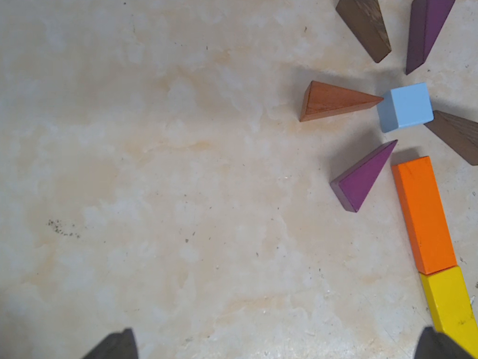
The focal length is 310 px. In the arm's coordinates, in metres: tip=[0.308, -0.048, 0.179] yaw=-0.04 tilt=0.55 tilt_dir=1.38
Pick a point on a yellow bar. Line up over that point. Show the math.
Yellow bar: at (442, 285)
Where the gripper would land: (249, 246)
Gap right in the picture ≈ 0.157 m
Gap up in the picture ≈ -0.030 m
Picture right, in the arm's axes = (cos(yaw), sin(yaw)) = (cos(-0.04), sin(-0.04)) = (0.999, -0.040)
Picture up, in the arm's axes = (-sin(yaw), cos(yaw)) = (0.040, 0.999)
Move = gap right × picture right + gap up × picture up = 0.157 × (0.999, -0.040) + (-0.030) × (0.040, 0.999) = (0.156, -0.036) m
New position = tip + move = (0.308, -0.048) + (0.156, -0.036) = (0.464, -0.084) m
Distance to move = √(0.156² + (-0.036)²) = 0.160 m
Lined up already (within 0.02 m)? 0.160 ≥ 0.02, so no
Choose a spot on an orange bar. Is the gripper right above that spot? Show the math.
Orange bar: at (414, 175)
Where the gripper would land: (249, 246)
Gap right in the picture ≈ 0.135 m
Gap up in the picture ≈ 0.053 m
Picture right, in the arm's axes = (cos(yaw), sin(yaw)) = (cos(-0.04), sin(-0.04)) = (0.999, -0.040)
Picture up, in the arm's axes = (-sin(yaw), cos(yaw)) = (0.040, 0.999)
Move = gap right × picture right + gap up × picture up = 0.135 × (0.999, -0.040) + 0.053 × (0.040, 0.999) = (0.137, 0.048) m
New position = tip + move = (0.308, -0.048) + (0.137, 0.048) = (0.445, 0.000) m
Distance to move = √(0.137² + 0.048²) = 0.145 m
Lined up (within 0.02 m)? 0.145 ≥ 0.02, so no
